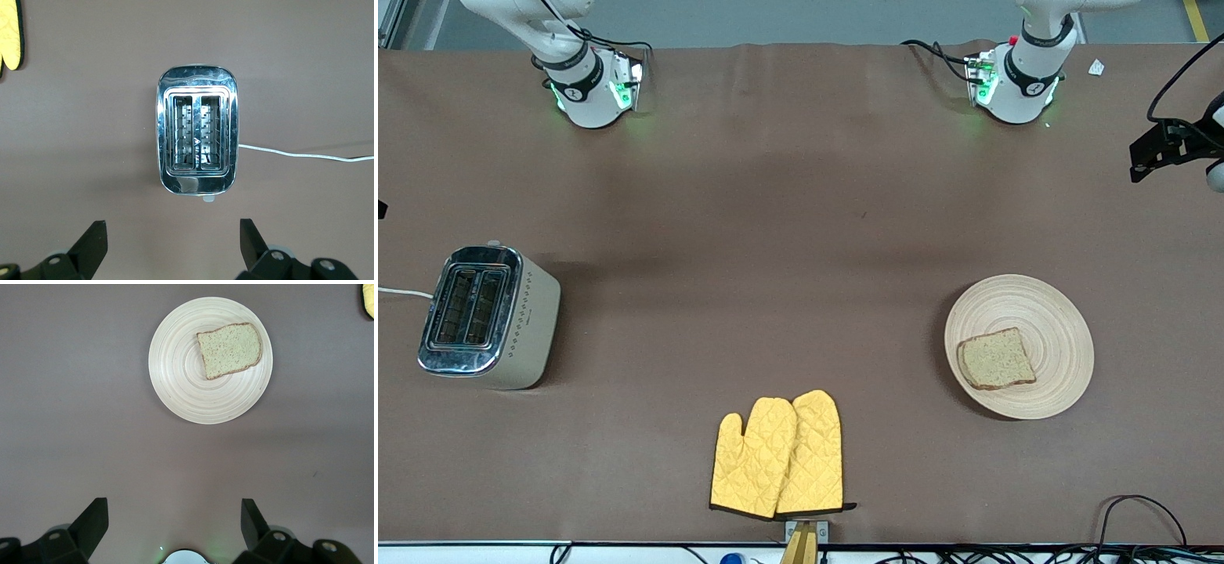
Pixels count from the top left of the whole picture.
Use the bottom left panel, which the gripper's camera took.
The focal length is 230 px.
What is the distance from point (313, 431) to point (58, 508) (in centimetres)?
79.4

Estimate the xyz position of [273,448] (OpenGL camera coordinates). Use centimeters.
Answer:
(23.6, -6.2, -63.2)

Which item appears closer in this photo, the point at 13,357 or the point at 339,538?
the point at 13,357

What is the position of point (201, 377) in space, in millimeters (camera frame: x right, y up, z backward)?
(34, 130, -594)

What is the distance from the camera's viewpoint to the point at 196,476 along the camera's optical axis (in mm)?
660

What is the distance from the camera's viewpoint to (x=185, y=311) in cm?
53.8

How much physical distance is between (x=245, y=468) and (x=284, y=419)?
17.4cm

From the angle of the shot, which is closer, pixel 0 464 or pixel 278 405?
pixel 278 405

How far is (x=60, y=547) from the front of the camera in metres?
0.096

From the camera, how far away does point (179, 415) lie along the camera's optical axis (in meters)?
0.603

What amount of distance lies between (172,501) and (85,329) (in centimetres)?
53.8

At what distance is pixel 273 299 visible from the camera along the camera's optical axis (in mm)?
555

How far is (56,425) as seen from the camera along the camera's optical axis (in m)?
0.647

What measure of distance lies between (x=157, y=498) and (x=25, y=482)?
40.8cm

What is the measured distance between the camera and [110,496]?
0.687m

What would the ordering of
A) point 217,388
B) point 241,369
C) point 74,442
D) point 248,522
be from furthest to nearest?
point 74,442 → point 217,388 → point 241,369 → point 248,522

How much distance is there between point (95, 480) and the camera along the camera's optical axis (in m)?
0.678
